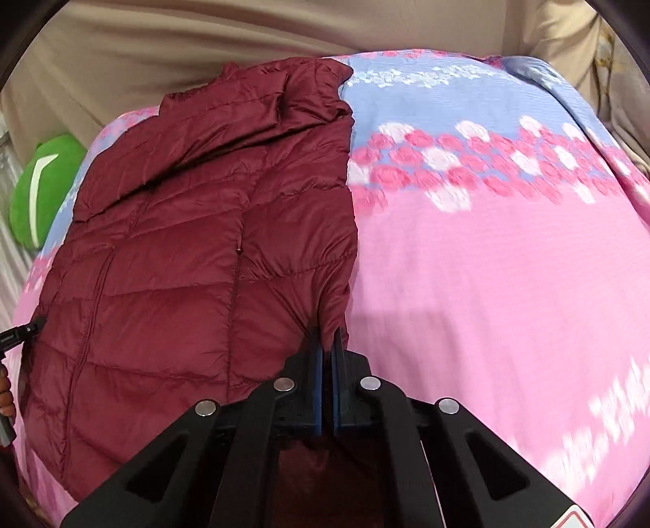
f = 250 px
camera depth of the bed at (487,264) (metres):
0.150
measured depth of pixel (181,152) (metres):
0.200
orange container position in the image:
Not in frame
